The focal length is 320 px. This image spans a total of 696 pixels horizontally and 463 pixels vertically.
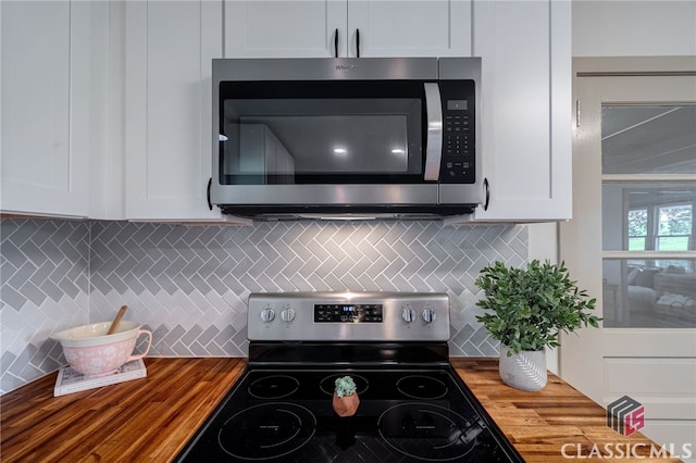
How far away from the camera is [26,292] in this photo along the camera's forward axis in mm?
1056

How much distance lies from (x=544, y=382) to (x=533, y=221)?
0.51 m

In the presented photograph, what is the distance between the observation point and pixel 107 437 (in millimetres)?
774

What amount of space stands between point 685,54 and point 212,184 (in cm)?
200

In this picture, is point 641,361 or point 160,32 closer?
point 160,32

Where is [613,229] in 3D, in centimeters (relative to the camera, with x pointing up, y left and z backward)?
(1, -117, -142)

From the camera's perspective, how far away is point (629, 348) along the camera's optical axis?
1.39 metres

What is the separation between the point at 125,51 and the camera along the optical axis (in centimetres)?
102

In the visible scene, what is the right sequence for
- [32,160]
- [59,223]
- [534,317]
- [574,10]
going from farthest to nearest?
[574,10] → [59,223] → [534,317] → [32,160]

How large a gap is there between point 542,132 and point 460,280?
1.99ft

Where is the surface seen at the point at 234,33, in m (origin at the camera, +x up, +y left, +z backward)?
(0.62, 0.35, -1.00)

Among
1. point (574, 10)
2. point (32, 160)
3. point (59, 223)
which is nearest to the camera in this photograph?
point (32, 160)

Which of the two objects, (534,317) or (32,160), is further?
(534,317)

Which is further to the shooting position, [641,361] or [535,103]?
[641,361]

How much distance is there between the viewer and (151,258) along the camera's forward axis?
131cm

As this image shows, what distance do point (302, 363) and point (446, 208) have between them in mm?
772

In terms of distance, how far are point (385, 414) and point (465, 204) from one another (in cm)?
65

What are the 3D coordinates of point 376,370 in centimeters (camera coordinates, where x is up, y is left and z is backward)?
(-51, -11, -119)

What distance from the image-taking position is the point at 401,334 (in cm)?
120

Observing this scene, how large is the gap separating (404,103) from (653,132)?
1.28m

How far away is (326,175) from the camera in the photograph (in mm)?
943

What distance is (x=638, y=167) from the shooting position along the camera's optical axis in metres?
1.42

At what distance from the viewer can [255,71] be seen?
3.12 feet
